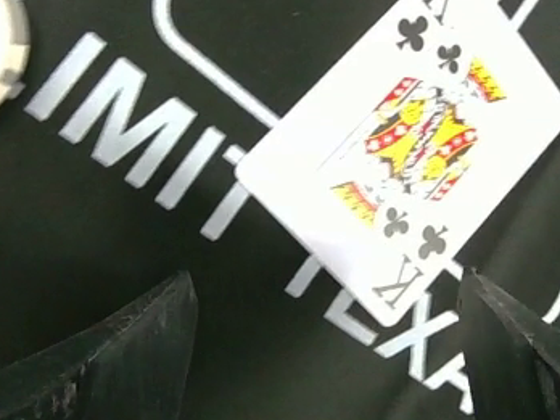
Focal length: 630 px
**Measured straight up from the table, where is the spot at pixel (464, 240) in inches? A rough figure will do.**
0 inches.

